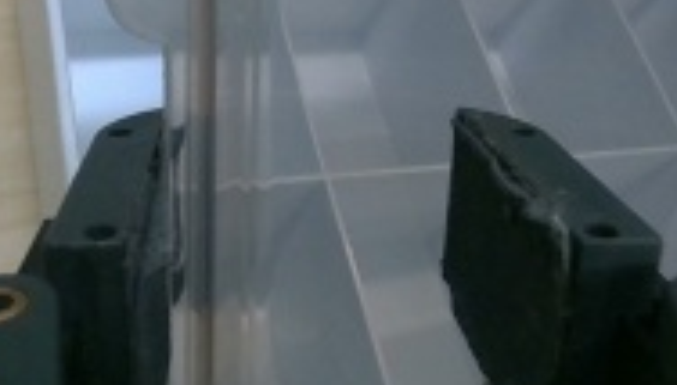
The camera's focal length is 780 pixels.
camera range to point <433, 376> (m) ... 0.241
additional distance point <120, 34> beyond point <491, 242> (m) ... 0.153
point <646, 358> z-depth (m) ... 0.077
point-to-point distance point <16, 361>–point <433, 376> (m) ... 0.193
Euclidean point <120, 34>–point <491, 242> (m) ... 0.186
